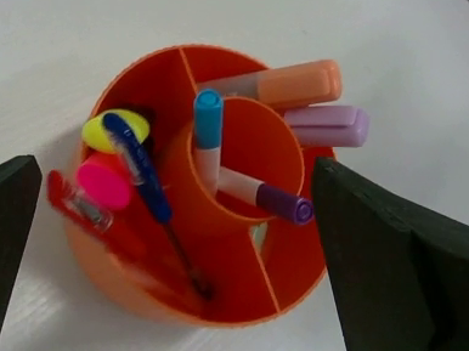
If a robot misplaced the lilac marker located at (328, 126) onto the blue pen located at (142, 168)'s location, which direction in the image fixes it, left or right? -> Right.
Pulling the yellow cap located at (95, 134) to centre it in the picture: is the leading edge its left or right side? -> Right.
Drawing a vertical line through the central cup located at (284, 151), how many of the red pen located at (80, 208) and the central cup located at (284, 151) lie strictly to its right in the picture: none or one? -> None.
To keep a tool well away from the yellow cap located at (95, 134), on which side of the central cup located at (284, 151) should it wait, right or left in the image? -> Right.
In this photo, which edge of the lilac marker located at (328, 126) faces toward the blue pen located at (142, 168): left or right? -> Left.
